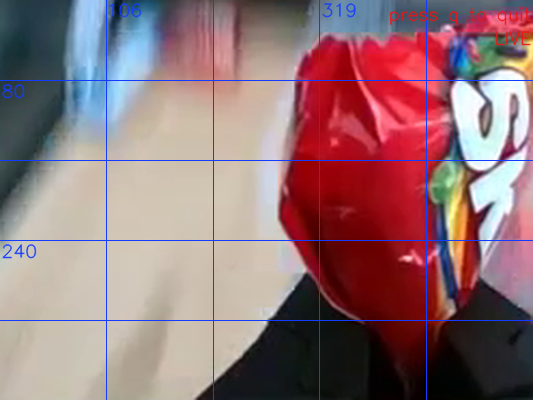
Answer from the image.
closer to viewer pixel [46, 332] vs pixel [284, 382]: Pixel [284, 382]
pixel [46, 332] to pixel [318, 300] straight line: 0.373 metres
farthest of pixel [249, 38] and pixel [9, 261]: Pixel [249, 38]
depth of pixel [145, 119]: 0.528 metres
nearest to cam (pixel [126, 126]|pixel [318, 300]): Pixel [318, 300]
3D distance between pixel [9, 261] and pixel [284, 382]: 0.425 metres
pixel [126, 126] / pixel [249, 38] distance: 0.133 metres
